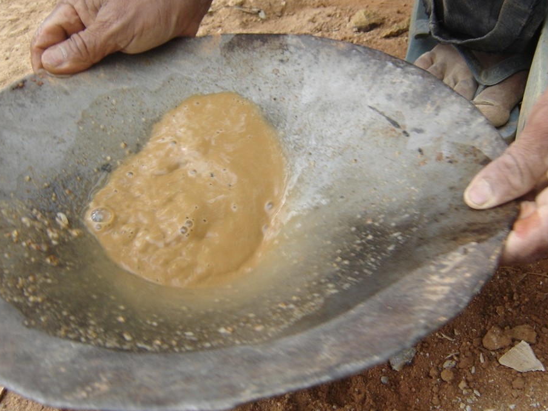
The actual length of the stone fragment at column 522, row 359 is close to 4 centimetres.
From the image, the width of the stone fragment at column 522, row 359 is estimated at 3 centimetres.
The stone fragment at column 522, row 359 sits 72 centimetres from the camera.
